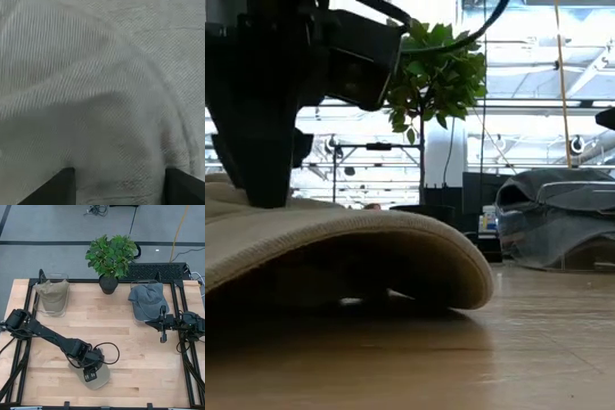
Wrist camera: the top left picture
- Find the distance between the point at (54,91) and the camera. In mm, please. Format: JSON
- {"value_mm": 106}
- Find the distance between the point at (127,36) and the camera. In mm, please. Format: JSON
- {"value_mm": 114}
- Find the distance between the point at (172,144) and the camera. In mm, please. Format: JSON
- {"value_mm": 112}
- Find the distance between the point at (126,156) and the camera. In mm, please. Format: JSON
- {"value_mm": 105}
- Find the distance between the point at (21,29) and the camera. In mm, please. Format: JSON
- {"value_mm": 108}
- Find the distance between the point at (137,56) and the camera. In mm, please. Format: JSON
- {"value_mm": 112}
